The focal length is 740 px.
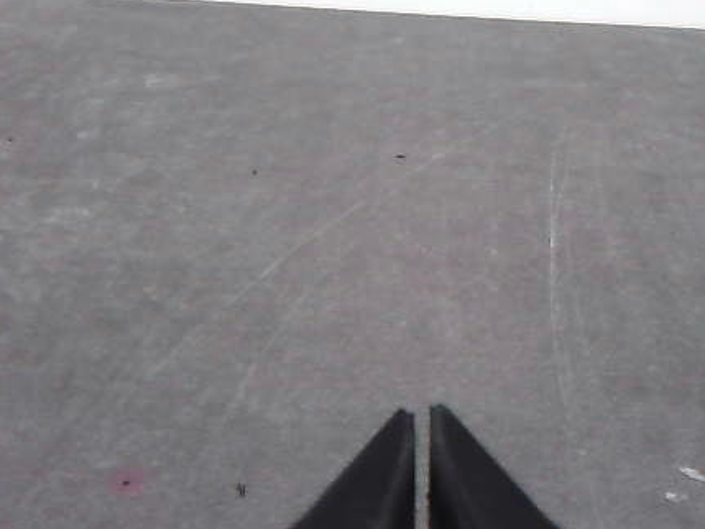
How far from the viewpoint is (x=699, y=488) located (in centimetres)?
24.9

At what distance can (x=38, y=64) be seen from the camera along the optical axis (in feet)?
1.773

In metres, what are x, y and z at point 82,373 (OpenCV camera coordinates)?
(-0.101, 0.041, 0.292)

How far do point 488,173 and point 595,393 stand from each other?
0.597 ft

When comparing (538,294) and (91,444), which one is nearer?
(91,444)

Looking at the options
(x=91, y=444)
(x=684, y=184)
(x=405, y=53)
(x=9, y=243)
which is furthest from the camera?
(x=405, y=53)

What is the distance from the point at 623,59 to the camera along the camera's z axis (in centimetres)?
59.9

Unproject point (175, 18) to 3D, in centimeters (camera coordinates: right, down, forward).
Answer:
(-14.7, -20.5, 63.5)

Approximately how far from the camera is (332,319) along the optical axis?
320 mm

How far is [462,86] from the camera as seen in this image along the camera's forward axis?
1.779ft

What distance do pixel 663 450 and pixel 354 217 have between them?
192 mm

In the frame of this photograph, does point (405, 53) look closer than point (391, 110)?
No

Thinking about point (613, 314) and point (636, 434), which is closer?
point (636, 434)

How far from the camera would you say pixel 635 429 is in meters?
0.270

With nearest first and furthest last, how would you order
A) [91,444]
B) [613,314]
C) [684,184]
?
[91,444] → [613,314] → [684,184]

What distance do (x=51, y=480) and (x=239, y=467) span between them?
0.193 ft

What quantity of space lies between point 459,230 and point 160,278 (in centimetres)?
14.8

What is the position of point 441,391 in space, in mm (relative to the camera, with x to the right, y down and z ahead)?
(34, 49, 286)

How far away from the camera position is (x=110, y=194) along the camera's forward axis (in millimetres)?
400

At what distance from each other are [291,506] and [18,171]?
0.877ft

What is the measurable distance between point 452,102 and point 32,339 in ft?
1.047

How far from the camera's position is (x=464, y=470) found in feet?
0.326

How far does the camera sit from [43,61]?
0.547 meters
